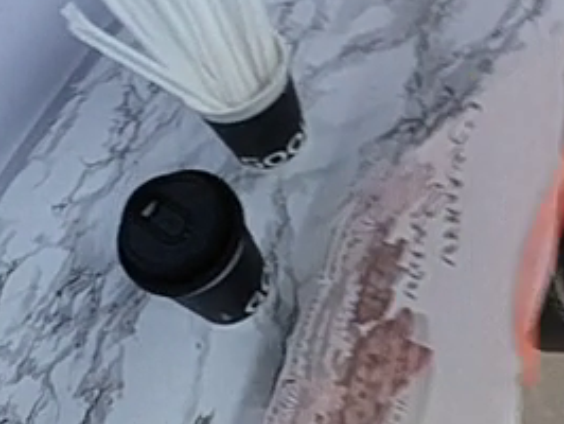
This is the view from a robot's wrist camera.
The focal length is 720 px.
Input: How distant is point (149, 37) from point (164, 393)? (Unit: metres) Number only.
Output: 0.266
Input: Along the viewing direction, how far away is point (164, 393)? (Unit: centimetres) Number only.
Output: 53.6
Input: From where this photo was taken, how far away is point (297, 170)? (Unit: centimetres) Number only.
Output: 59.6
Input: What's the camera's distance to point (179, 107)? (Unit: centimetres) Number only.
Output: 67.0
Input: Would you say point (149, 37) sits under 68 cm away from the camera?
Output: yes
